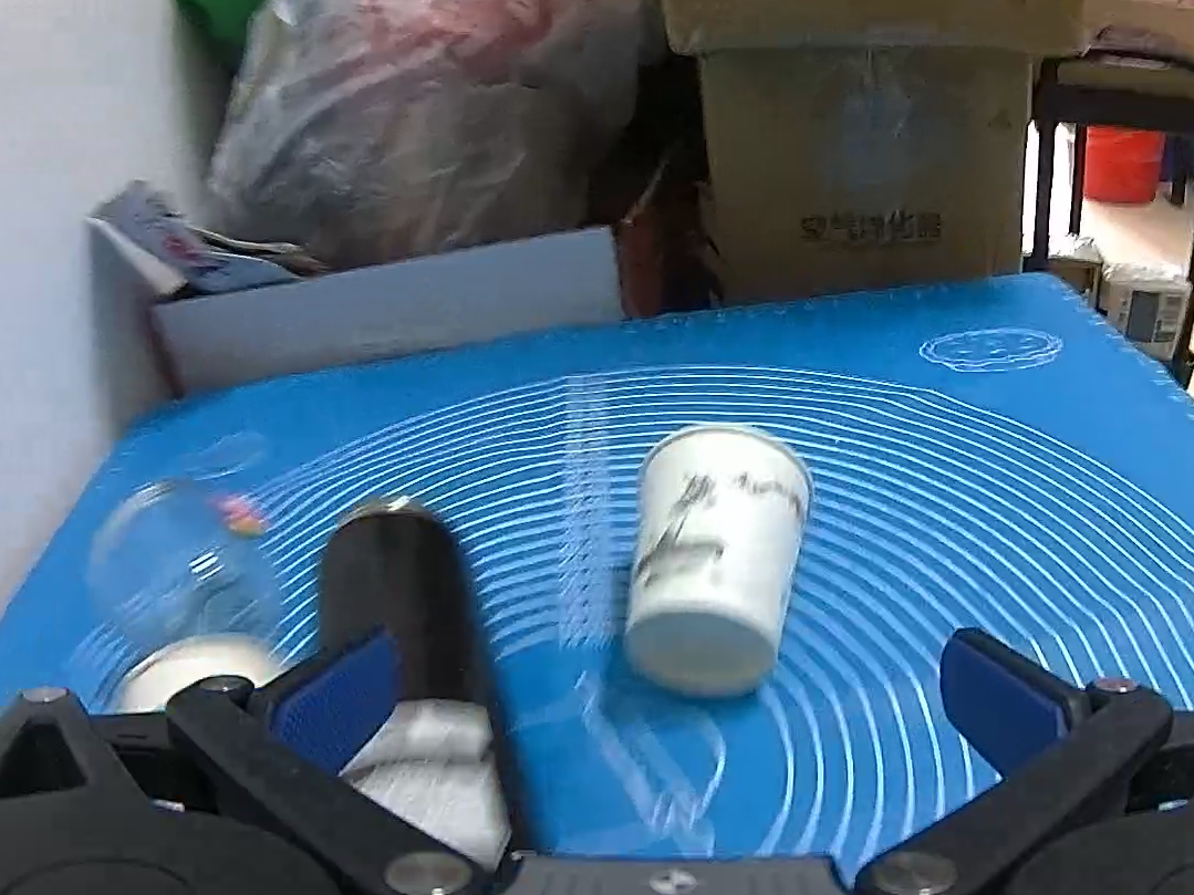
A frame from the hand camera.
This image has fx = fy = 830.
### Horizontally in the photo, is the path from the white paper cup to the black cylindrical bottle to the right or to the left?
left

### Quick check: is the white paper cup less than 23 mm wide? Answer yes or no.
no

